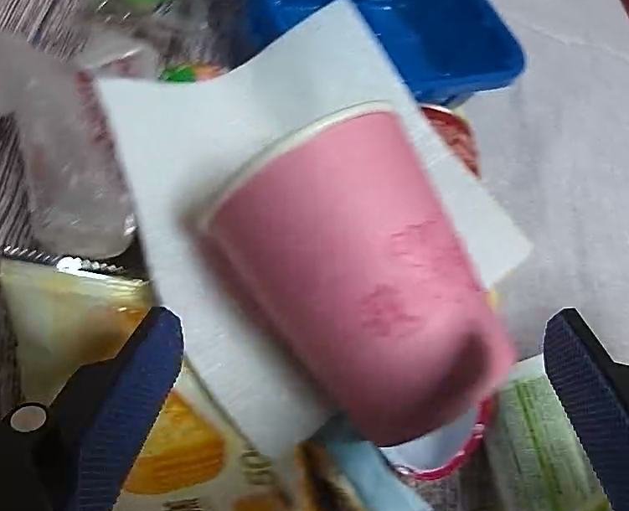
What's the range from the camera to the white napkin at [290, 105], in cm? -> Approx. 20.1 centimetres.
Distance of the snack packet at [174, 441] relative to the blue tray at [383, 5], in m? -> Approx. 0.287 metres.
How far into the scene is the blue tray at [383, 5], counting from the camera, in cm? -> Approx. 30.8 centimetres.
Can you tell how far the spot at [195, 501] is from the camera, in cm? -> Approx. 13.4 centimetres.
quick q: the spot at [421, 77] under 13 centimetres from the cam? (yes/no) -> No.
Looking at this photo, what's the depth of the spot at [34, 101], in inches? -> Approx. 5.2 inches.
